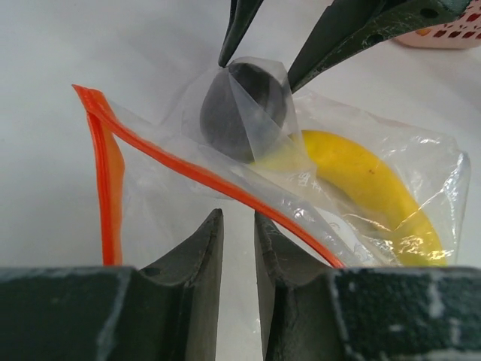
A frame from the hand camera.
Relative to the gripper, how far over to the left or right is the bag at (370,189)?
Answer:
Right by 9.7 cm
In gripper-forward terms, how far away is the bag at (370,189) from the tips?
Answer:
5.1 cm
